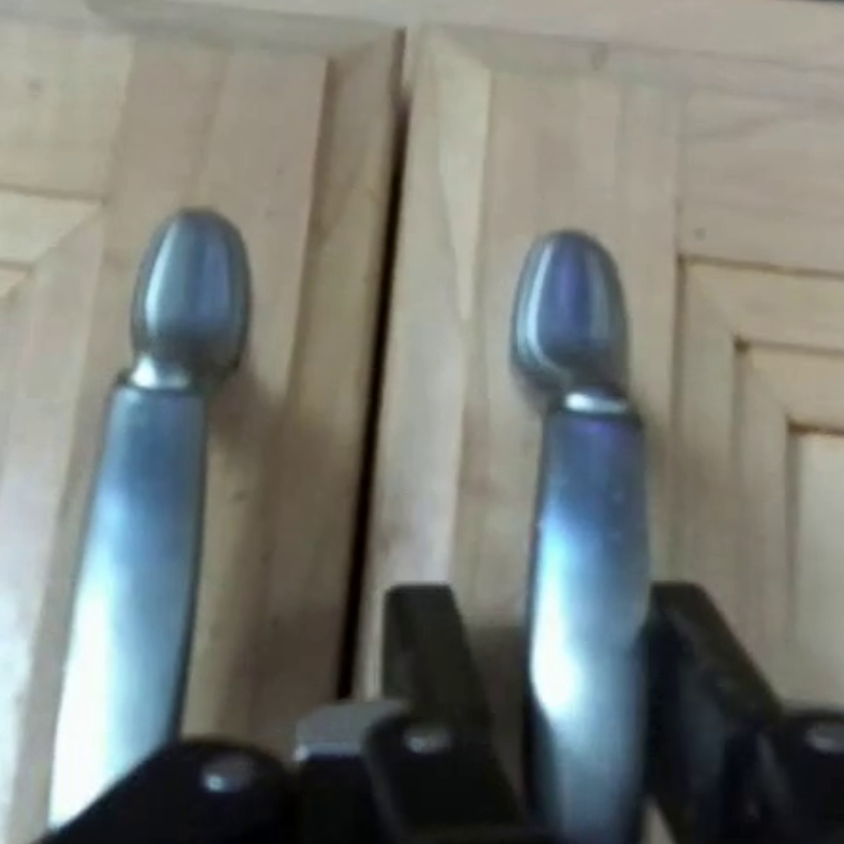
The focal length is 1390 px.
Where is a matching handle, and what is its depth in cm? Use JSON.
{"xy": [135, 590], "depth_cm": 15.7}
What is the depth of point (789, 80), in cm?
22.4
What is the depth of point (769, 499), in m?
0.19
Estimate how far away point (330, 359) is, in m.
0.19
